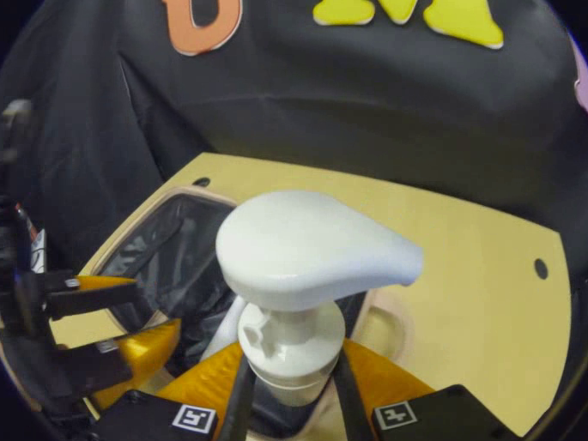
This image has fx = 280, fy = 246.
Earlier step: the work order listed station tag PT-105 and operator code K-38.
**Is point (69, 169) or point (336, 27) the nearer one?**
Point (336, 27) is nearer.

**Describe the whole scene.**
A gripper with orange and black fingers is close to a white pump dispenser, seen from above. Behind it are a pale yellow board and a bin or basket lined with black plastic. A black sheet with colorful cutout shapes hangs across the back.

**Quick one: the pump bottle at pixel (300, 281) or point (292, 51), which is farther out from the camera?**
Probably point (292, 51).

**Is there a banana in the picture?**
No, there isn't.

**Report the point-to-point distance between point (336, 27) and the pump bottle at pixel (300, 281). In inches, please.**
Estimated: 20.3 inches.

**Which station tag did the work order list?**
PT-105

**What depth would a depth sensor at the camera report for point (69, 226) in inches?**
Looks like 26.2 inches.

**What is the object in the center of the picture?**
It is a white pump dispenser top with a spout pointing to the right.

